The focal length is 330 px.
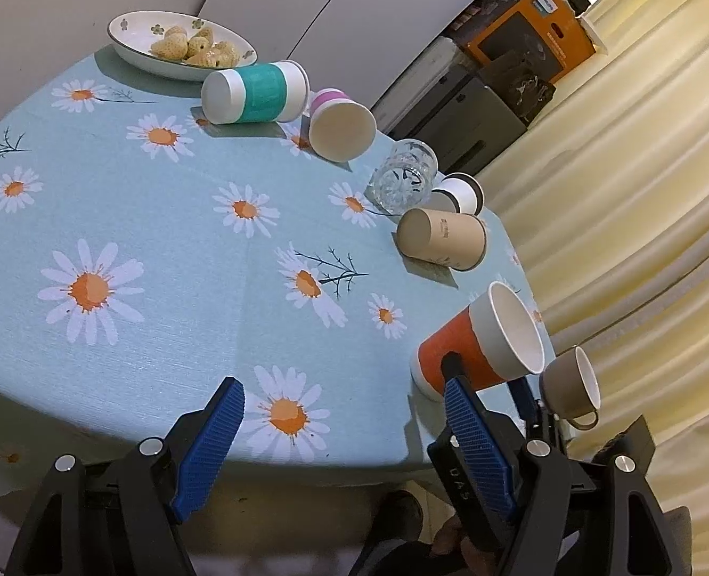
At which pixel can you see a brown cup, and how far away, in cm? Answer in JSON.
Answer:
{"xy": [441, 240], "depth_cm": 32.2}

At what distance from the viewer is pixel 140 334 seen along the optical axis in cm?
14.6

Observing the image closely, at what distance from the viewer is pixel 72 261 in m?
0.135

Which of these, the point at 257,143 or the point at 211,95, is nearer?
the point at 211,95

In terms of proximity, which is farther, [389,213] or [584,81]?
[584,81]

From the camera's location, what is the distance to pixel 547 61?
1.011 m

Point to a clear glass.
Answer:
(407,173)

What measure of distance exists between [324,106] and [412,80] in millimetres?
1349

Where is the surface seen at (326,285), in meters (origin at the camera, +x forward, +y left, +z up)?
(0.253, 0.022, 0.002)

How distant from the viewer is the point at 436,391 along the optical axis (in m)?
0.247

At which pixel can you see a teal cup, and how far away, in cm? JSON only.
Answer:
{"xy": [255, 93], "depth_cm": 25.6}

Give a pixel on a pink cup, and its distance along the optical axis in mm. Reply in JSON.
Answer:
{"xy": [340, 125], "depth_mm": 329}

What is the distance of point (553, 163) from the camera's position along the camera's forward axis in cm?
106.4

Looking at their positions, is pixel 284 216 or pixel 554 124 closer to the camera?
pixel 284 216

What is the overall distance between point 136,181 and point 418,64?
159.6cm

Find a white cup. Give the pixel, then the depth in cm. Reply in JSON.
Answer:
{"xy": [460, 194], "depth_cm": 40.8}

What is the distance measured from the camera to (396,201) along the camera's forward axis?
0.368 meters

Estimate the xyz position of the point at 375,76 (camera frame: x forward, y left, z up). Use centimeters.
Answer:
(138.8, -10.8, 104.4)

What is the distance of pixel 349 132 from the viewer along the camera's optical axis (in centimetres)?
33.9

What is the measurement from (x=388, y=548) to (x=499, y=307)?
538 mm

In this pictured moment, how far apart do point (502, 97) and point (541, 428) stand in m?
1.267

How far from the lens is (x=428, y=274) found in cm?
36.0
